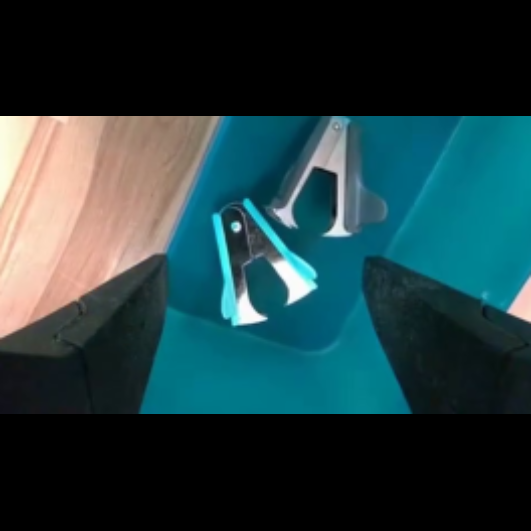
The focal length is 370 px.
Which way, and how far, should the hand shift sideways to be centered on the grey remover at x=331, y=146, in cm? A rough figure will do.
3 to the right
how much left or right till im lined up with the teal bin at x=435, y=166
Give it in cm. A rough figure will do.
10 to the right
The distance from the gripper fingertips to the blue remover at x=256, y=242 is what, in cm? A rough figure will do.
6
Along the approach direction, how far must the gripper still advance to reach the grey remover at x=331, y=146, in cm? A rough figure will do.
7
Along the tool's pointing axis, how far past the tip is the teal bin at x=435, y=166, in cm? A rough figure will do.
9
